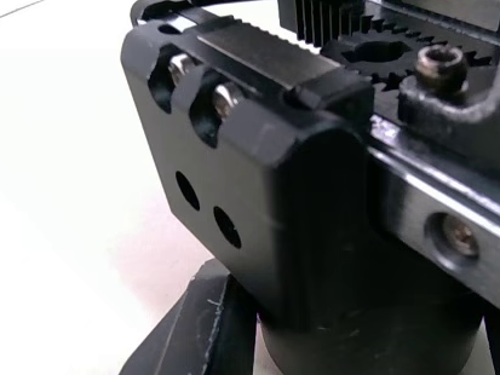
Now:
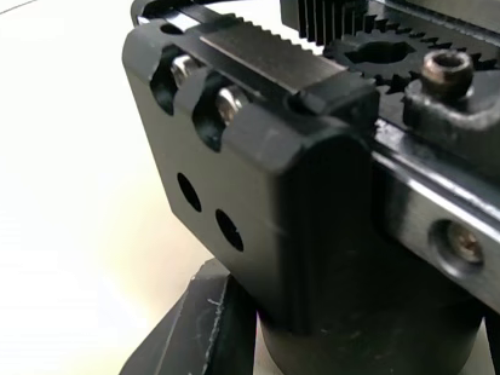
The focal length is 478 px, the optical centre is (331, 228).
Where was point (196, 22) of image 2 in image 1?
[194, 23]
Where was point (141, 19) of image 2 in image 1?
[140, 22]
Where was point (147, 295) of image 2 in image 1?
[149, 298]
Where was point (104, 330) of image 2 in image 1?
[107, 333]
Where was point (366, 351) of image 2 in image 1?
[364, 353]
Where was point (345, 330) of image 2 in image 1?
[342, 333]
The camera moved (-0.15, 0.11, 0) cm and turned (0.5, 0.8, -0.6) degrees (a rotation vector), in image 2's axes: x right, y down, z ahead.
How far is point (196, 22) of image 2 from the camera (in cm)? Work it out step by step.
In image 1: (194, 23)
Lens distortion: small
With the camera's turn undone = (194, 23) rotated by (-0.5, -0.8, 0.6) degrees = (189, 26)
Shift in x = 189 - 196 = -7 px, too small to triangulate
Estimated depth: about 6.9 cm
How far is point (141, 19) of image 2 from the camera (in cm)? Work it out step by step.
In image 1: (140, 22)
Lens distortion: small
With the camera's turn undone = (140, 22) rotated by (-0.5, -0.8, 0.6) degrees = (135, 24)
Shift in x = 135 - 141 = -6 px, too small to triangulate
Estimated depth: about 7.2 cm
